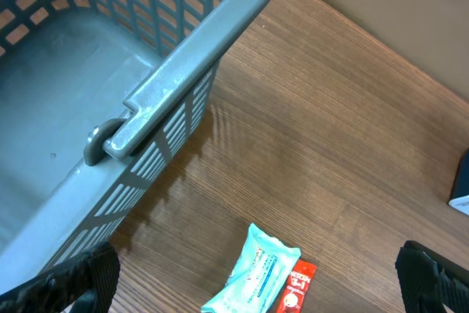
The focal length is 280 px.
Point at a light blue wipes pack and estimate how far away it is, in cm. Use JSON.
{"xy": [267, 260], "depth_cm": 36.3}
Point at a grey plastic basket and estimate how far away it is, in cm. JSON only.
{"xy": [74, 62], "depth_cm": 36.5}
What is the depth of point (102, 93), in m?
0.364
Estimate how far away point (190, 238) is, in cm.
37.0
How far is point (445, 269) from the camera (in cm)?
7.2
